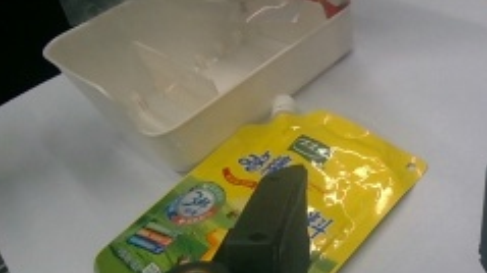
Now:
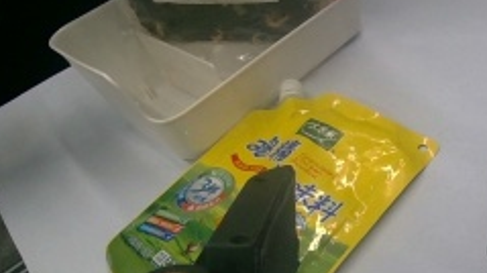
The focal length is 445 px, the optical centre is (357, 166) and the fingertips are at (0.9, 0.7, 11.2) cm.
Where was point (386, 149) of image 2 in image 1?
[375, 167]
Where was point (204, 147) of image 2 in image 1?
[196, 160]
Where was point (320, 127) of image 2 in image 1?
[311, 143]
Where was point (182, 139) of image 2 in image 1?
[174, 152]
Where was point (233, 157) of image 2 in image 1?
[224, 171]
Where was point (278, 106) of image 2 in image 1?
[270, 122]
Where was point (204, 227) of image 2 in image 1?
[195, 241]
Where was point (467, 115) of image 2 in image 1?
[454, 135]
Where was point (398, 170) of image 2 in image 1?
[387, 188]
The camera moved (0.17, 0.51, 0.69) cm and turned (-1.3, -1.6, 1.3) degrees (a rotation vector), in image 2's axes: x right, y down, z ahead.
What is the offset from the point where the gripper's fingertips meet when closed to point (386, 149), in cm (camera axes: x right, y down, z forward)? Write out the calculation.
Match in image 1: (375, 167)
Lens distortion: small
With the camera's turn undone = (375, 167) rotated by (1.3, 1.6, -1.3) degrees = (387, 156)
Shift in y = 156 - 149 = 7 px, too small to triangulate
Depth by eye ≈ 30.6 cm
Right of the camera = (x - centre x) * depth / focal length = (386 - 357) * 30.6 / 445 = 2.0 cm
Down from the camera = (y - centre y) * depth / focal length = (149 - 166) * 30.6 / 445 = -1.2 cm
From the fingertips = (right, down, depth) - fingertips = (2.0, -1.2, 30.6) - (0.9, 0.7, 11.2) = (1.1, -1.9, 19.4) cm
Would the fingertips close on that exact spot? no
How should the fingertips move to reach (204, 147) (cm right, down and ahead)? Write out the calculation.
Match in image 1: (196, 160)
Lens distortion: small
With the camera's turn undone = (196, 160) rotated by (1.3, 1.6, -1.3) degrees = (210, 153)
Shift in x = 210 - 204 = 6 px, too small to triangulate
Depth by eye ≈ 34.1 cm
Right of the camera = (x - centre x) * depth / focal length = (204 - 357) * 34.1 / 445 = -11.7 cm
Down from the camera = (y - centre y) * depth / focal length = (147 - 166) * 34.1 / 445 = -1.5 cm
From the fingertips = (right, down, depth) - fingertips = (-11.7, -1.5, 34.1) - (0.9, 0.7, 11.2) = (-12.6, -2.2, 22.9) cm
Would the fingertips close on that exact spot? no
